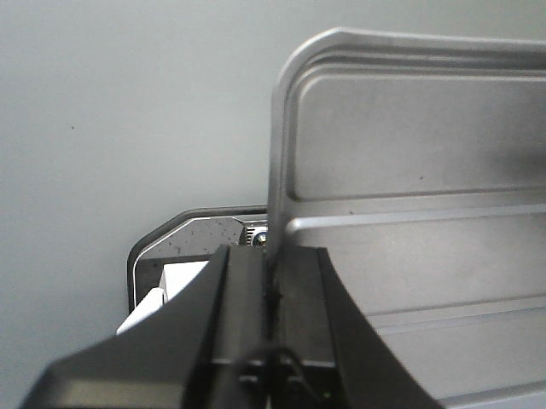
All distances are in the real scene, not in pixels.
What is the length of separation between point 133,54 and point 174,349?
889 millimetres

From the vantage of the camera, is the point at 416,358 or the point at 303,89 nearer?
the point at 303,89

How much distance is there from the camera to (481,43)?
13.2 cm

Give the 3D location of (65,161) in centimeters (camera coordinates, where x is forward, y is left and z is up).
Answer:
(88.2, 40.7, 5.1)

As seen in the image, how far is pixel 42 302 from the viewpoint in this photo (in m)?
0.944

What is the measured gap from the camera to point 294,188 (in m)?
0.145

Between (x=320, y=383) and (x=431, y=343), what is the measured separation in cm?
13.3

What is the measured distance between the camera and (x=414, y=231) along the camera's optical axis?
0.545 feet

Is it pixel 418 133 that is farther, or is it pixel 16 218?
pixel 16 218

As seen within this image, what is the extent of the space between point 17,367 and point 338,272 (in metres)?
1.203

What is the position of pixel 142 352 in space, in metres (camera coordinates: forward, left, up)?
(0.072, 0.020, -0.028)

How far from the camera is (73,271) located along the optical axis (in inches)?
35.95

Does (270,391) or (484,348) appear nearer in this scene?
(270,391)

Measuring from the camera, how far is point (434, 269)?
6.97 inches

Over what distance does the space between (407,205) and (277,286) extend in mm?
78

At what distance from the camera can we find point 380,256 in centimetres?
16.8

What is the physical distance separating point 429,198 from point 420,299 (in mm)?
48

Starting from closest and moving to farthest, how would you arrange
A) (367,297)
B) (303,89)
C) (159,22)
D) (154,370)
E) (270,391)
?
(154,370)
(270,391)
(303,89)
(367,297)
(159,22)

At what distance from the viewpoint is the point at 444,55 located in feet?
0.438

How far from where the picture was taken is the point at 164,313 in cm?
8.8

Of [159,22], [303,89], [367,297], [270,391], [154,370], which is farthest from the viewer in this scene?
[159,22]

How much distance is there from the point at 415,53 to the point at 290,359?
97mm

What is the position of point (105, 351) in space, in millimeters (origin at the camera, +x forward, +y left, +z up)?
(72, 26, -28)
